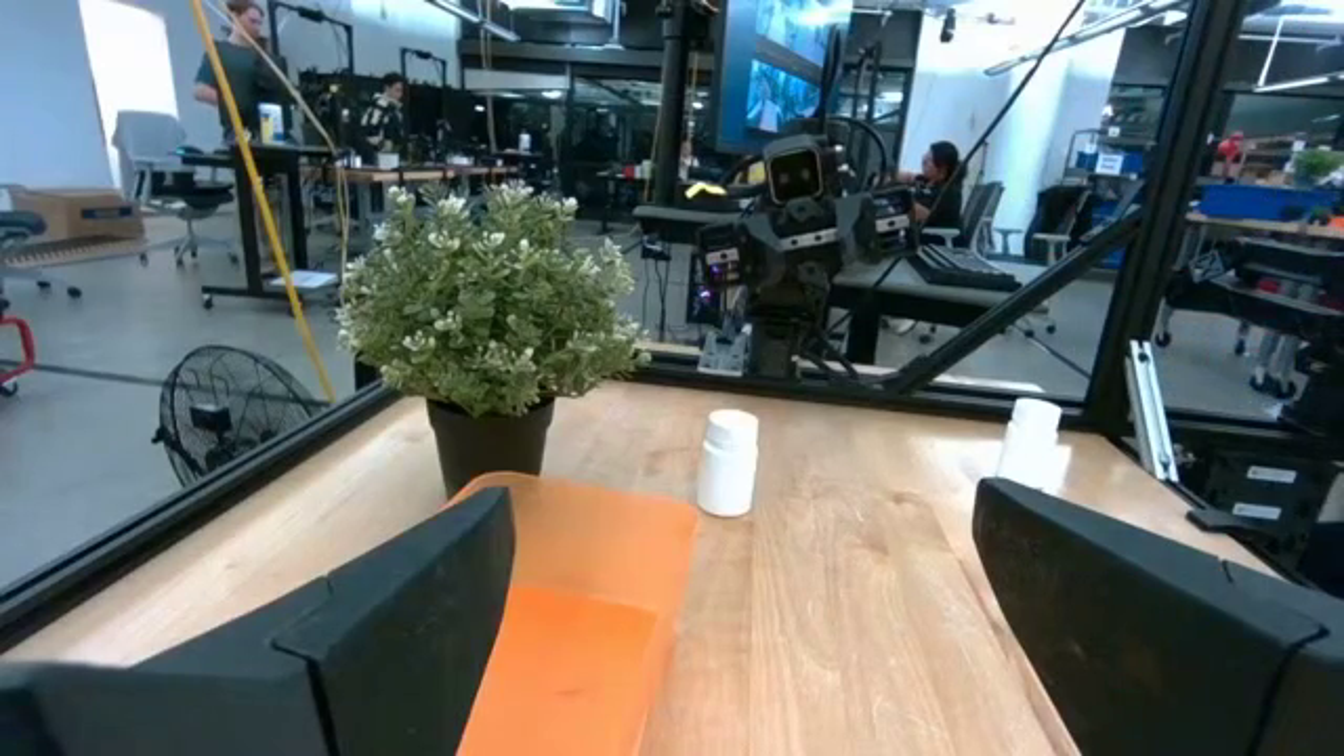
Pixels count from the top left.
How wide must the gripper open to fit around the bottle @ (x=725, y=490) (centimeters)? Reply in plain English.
Looks like 3.8 cm.
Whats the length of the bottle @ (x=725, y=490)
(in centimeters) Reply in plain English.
Somewhere around 7.9 cm.
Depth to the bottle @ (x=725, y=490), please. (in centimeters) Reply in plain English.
49.6 cm, roughly.
